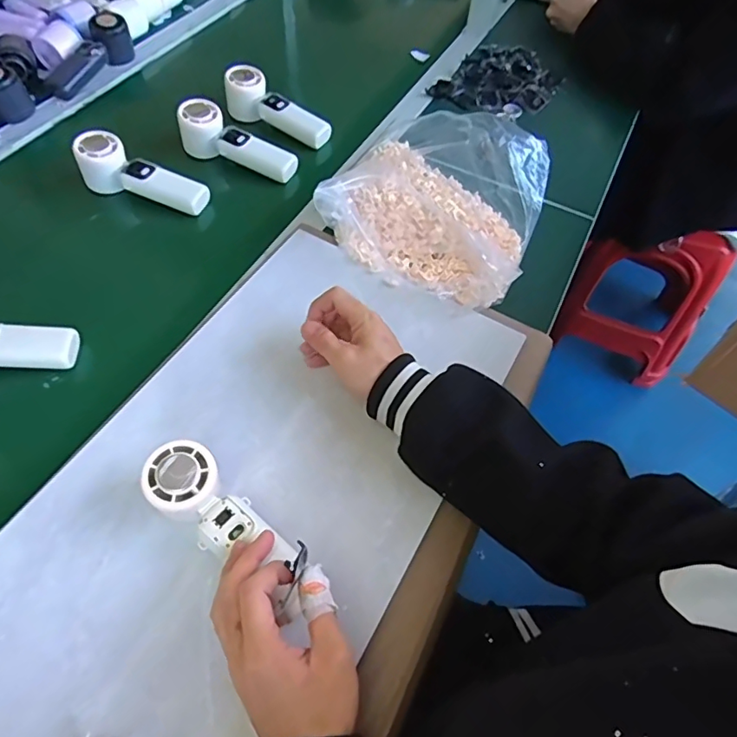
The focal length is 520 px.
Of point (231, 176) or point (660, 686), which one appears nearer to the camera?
point (660, 686)

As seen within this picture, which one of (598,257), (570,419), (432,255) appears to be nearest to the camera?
(432,255)

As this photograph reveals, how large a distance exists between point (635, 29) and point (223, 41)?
0.769m

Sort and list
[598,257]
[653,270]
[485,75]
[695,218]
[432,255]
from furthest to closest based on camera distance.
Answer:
1. [653,270]
2. [598,257]
3. [695,218]
4. [485,75]
5. [432,255]

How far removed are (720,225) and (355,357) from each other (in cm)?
97.3

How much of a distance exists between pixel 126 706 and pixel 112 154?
59.3 centimetres

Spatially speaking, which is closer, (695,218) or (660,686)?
(660,686)

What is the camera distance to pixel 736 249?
110.2cm

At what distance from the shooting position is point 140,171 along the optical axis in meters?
0.652

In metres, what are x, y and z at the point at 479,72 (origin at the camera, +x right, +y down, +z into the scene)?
(0.185, -0.492, 0.871)

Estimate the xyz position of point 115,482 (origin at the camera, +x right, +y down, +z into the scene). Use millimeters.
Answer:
(-218, 98, 452)

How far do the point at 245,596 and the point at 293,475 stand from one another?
0.136 m

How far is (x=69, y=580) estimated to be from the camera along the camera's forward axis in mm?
411

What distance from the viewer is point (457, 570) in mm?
445

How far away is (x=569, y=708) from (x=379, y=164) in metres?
0.610

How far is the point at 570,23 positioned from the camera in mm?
926

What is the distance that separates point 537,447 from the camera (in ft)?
1.396

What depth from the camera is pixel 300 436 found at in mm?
490

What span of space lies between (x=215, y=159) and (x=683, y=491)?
0.671 metres

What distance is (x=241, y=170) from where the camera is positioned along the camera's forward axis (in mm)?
727

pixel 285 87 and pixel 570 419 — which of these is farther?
pixel 570 419

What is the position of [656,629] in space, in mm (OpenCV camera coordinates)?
(134, 121, 244)

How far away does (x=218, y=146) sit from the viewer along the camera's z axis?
2.293 feet
